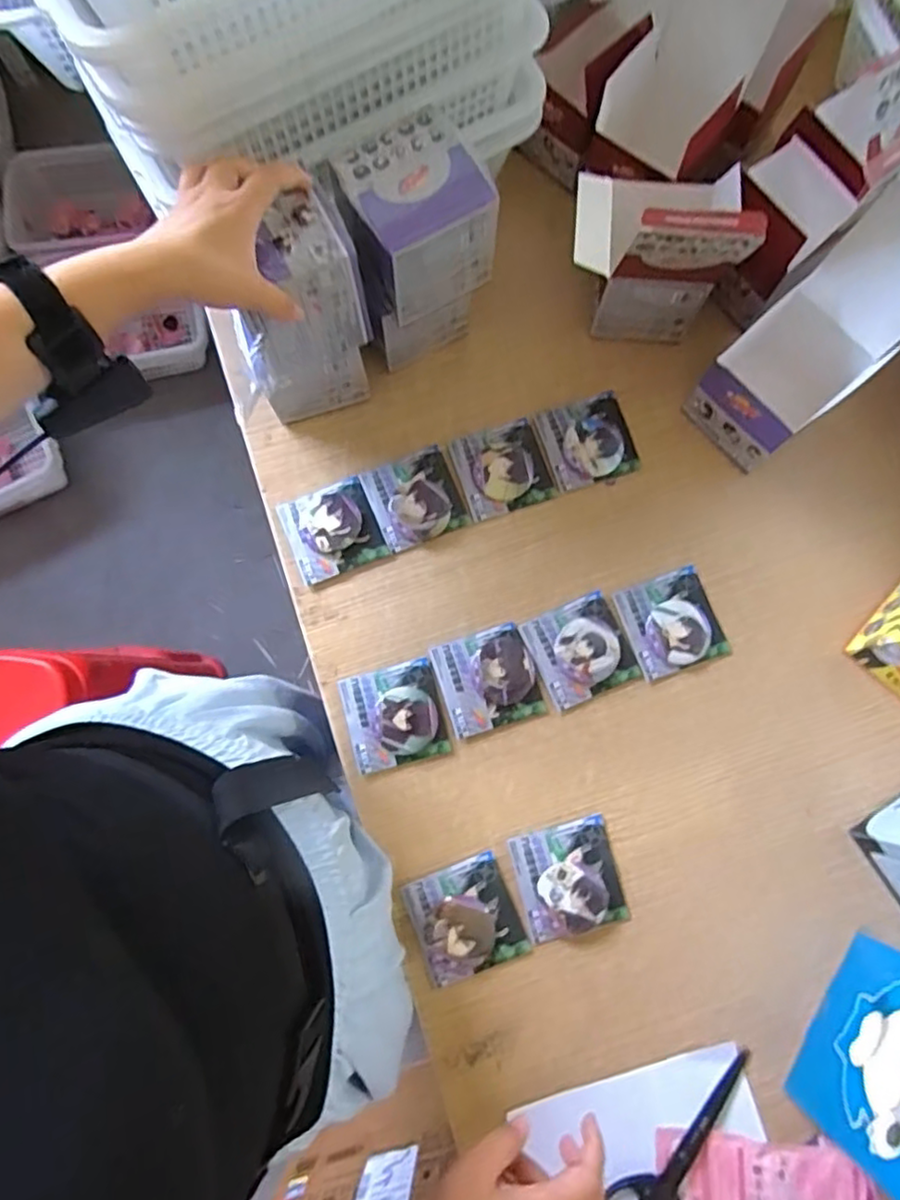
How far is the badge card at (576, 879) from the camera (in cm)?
53.4
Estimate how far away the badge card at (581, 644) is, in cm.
57.7
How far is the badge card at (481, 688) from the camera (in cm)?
57.2
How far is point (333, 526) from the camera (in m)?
0.594
